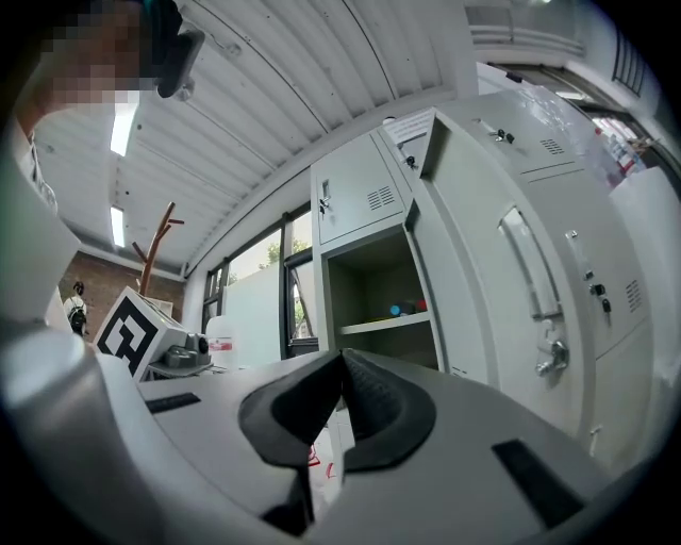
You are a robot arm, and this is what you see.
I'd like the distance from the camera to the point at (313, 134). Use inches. 51.3 inches
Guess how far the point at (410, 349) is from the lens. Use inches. 24.2 inches
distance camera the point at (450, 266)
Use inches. 8.1 inches
